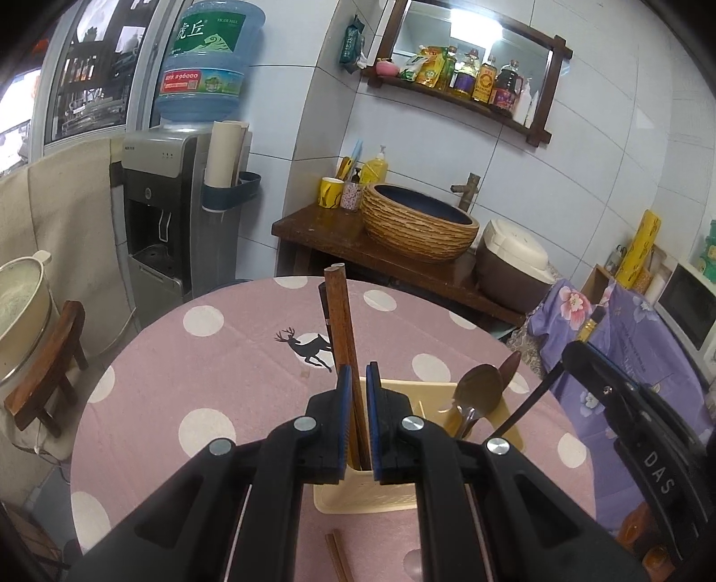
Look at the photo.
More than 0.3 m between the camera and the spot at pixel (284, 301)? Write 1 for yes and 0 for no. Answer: 1
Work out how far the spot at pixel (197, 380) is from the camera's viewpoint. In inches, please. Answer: About 11.8 in.
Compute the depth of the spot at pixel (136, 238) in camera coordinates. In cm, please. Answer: About 66.6 cm.
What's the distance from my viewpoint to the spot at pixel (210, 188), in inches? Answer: About 22.6 in.
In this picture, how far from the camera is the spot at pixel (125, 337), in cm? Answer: About 79.1 cm.
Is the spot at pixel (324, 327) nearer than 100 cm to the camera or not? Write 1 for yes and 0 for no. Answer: 1
